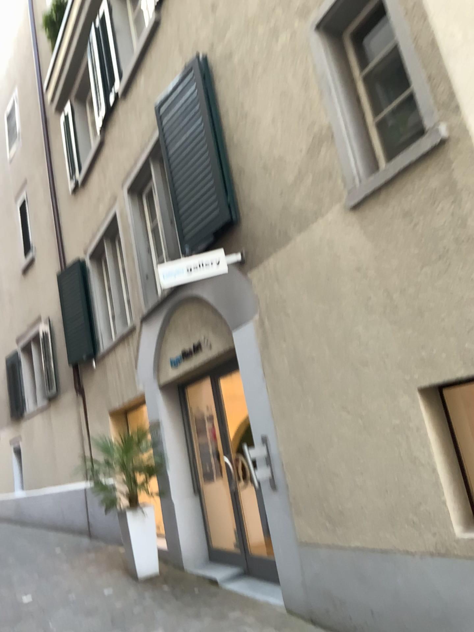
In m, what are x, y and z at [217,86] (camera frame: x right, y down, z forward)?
(-0.18, -1.94, 4.52)

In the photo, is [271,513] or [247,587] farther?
[247,587]

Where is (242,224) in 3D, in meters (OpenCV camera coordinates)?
(0.03, -0.72, 4.26)

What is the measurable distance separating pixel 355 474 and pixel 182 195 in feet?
9.32

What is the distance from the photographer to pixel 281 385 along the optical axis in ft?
12.7

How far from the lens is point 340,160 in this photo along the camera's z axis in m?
3.23

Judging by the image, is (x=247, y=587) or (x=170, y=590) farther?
(x=170, y=590)

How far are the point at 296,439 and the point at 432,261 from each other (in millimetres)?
1650

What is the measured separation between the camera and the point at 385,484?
9.90 ft

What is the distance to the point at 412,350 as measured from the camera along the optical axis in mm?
2814

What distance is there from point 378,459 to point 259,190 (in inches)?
84.0

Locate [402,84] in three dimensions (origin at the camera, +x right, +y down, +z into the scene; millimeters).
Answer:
(999, -1399, 3229)

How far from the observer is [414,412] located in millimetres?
2822

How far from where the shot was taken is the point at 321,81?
3.32 m

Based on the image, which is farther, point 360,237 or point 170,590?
point 170,590

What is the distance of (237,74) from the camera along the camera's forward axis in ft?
14.0

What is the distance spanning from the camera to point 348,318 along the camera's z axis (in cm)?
323

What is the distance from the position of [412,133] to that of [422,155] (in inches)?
13.7

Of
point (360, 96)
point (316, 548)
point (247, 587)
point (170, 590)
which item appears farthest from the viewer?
point (170, 590)

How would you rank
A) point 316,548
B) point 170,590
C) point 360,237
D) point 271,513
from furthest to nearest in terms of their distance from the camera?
point 170,590, point 271,513, point 316,548, point 360,237

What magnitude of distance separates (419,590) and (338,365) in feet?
4.25

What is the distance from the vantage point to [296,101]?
3.56 meters

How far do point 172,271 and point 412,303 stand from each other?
2247 mm
